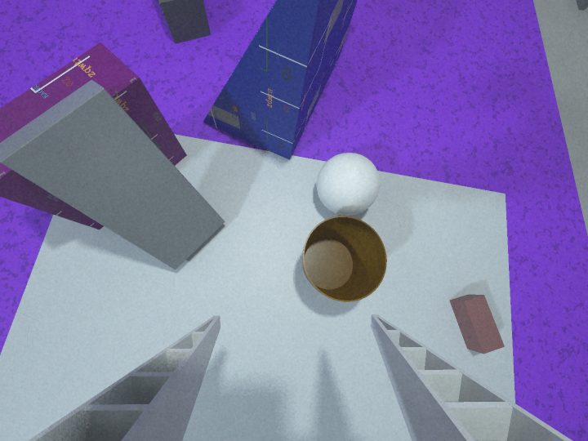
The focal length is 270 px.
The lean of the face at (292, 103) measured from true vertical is 0 degrees.
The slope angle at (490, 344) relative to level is 0 degrees.
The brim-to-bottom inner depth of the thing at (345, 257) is 0.06 m.
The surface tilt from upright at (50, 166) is 29 degrees.
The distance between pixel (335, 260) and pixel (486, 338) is 0.15 m.
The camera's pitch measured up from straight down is 15 degrees.
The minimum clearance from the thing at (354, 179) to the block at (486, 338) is 0.12 m.
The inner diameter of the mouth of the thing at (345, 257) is 0.06 m.
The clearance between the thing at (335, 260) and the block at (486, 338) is 0.09 m.
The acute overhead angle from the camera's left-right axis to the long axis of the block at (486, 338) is 75 degrees.
